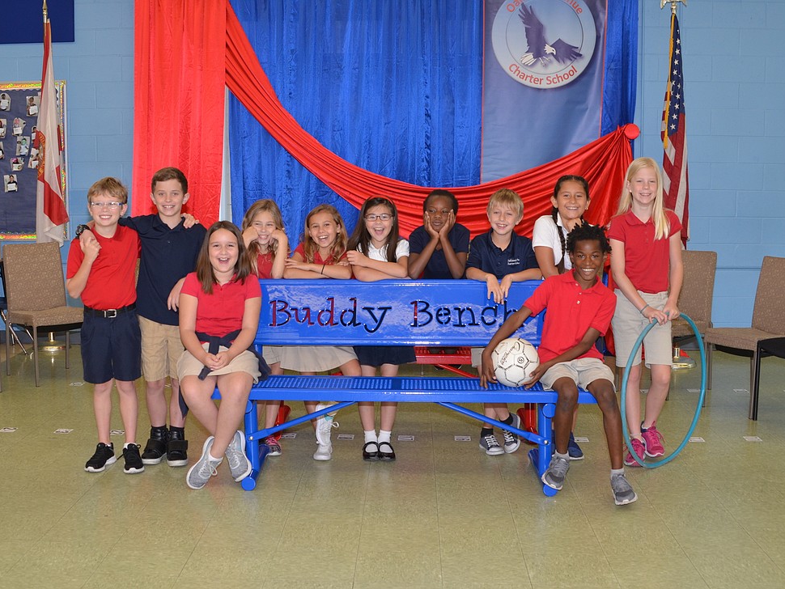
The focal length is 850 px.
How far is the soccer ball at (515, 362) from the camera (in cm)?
387.3
